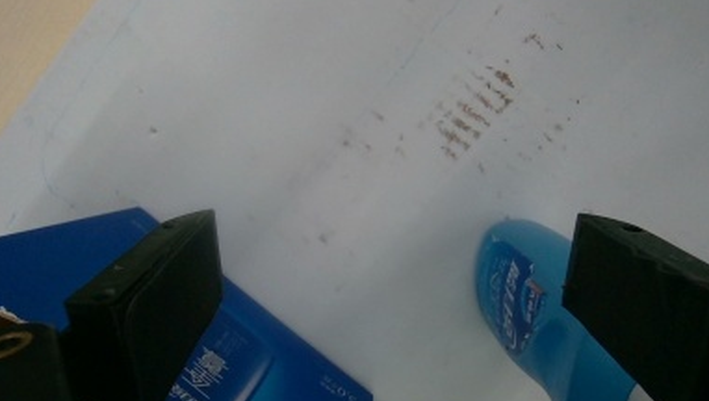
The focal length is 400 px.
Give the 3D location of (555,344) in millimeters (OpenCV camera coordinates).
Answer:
(90, 65, 180)

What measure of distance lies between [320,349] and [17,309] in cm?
21.2

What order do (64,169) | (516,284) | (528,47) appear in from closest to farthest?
1. (516,284)
2. (528,47)
3. (64,169)

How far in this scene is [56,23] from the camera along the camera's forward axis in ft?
1.025

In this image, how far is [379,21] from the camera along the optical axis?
0.292 m

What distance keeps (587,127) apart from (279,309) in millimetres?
275

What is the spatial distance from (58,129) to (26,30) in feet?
0.268

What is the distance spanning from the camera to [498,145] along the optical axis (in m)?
0.301

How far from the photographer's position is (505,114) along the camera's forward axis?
0.977ft

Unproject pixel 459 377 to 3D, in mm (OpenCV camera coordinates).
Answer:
(86, 146, 329)

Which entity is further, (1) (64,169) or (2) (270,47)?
(1) (64,169)

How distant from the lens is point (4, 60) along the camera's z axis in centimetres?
32.0

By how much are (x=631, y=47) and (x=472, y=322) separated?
0.234m

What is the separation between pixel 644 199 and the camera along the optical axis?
30.5cm

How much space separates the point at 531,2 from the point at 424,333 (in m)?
0.260

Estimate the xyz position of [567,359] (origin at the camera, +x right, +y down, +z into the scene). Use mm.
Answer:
(89, 67, 169)

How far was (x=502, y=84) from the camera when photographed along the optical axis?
295 mm

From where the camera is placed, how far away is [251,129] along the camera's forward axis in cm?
30.7

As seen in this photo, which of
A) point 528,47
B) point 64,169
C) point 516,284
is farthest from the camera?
point 64,169

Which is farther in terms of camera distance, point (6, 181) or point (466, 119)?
point (6, 181)

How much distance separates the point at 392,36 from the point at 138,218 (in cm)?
23.3

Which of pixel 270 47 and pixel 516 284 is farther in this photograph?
pixel 270 47

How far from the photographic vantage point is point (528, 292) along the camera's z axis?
0.706ft
